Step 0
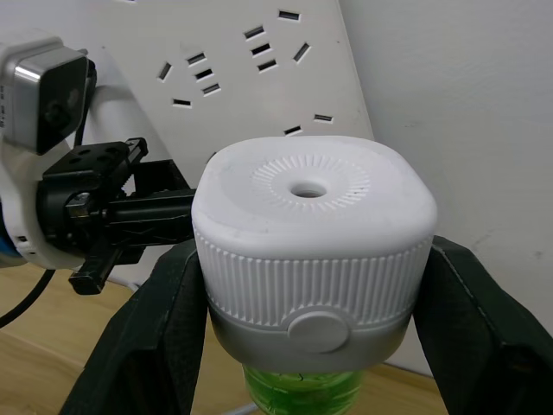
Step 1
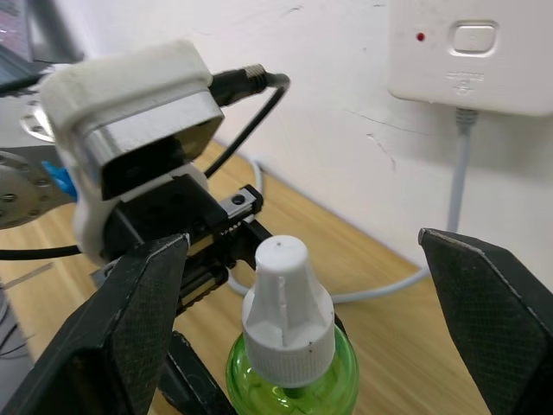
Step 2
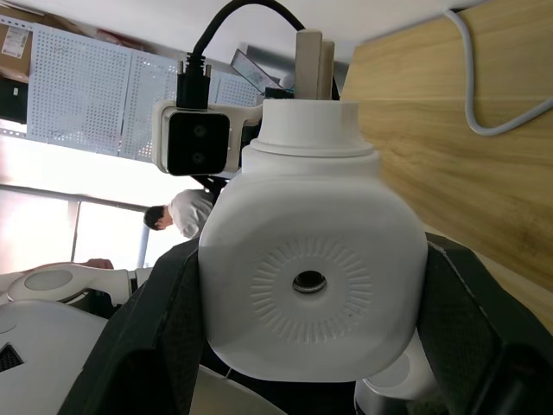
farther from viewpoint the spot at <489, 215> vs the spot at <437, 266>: The spot at <489, 215>
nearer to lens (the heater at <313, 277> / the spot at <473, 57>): The heater at <313, 277>
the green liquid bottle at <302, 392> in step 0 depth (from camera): 8.8 cm
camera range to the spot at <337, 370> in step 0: 8.1 cm
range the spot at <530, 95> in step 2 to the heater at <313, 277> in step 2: 32.7 cm
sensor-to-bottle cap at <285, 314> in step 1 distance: 10.0 cm
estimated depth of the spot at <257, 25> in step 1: 30.4 cm
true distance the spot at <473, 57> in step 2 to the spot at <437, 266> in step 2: 38.5 cm
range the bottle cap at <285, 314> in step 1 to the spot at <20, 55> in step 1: 95.7 cm
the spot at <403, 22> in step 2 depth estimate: 49.5 cm
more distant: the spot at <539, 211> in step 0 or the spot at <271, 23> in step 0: The spot at <539, 211> in step 0
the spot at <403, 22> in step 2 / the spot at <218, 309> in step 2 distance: 55.0 cm
